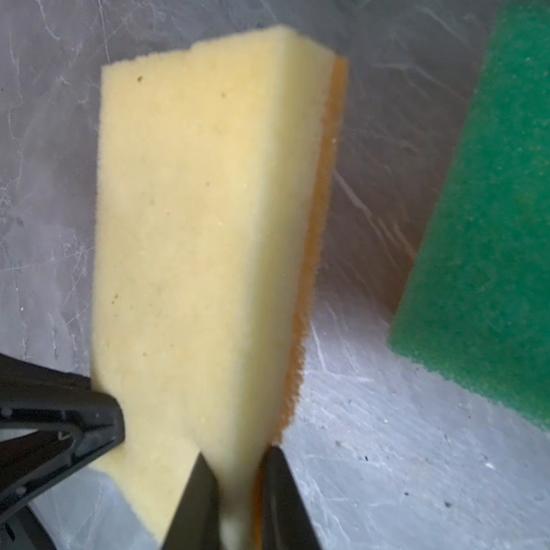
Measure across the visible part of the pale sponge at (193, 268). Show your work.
Physical span ≈ 12.0 cm
Edges: (152, 532), (231, 36)
Apparent span = sqrt((231 - 152)^2 + (532 - 36)^2) = 502 px
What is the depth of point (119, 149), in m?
0.117
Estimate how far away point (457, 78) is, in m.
0.152
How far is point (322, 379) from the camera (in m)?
0.178
